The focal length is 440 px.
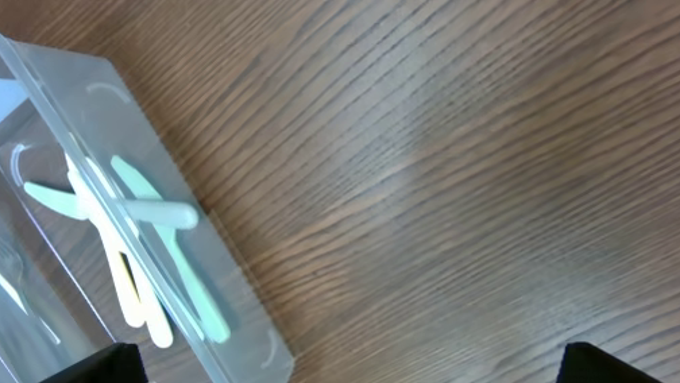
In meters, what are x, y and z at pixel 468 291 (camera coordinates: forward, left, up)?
(0.316, -0.094, -0.073)

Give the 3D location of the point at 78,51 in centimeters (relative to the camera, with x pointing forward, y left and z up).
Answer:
(35.1, 20.8, 11.1)

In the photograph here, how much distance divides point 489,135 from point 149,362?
360mm

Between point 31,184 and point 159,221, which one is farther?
point 31,184

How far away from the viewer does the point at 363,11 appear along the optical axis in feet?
0.957

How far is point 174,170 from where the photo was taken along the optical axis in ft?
1.145

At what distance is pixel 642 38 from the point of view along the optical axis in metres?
0.256

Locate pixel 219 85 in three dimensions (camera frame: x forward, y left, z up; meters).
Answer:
(0.329, 0.090, 0.079)

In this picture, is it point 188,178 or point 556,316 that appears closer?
point 556,316

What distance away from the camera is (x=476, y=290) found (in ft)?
1.032

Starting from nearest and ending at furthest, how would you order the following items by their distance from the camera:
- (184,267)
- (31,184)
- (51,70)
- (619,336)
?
1. (51,70)
2. (619,336)
3. (184,267)
4. (31,184)

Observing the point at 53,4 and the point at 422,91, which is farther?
the point at 53,4

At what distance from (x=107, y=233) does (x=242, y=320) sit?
139mm

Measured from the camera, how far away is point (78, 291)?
1.339 ft

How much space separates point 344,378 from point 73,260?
0.880ft

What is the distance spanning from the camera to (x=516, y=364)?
320 millimetres

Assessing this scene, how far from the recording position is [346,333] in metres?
0.349

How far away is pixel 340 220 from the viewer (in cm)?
32.9

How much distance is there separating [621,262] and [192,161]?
319mm

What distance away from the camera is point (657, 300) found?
28.5 cm

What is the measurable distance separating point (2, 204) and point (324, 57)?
33.7 cm

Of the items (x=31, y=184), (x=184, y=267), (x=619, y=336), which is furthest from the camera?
(x=31, y=184)

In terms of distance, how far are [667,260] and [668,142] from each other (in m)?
0.078
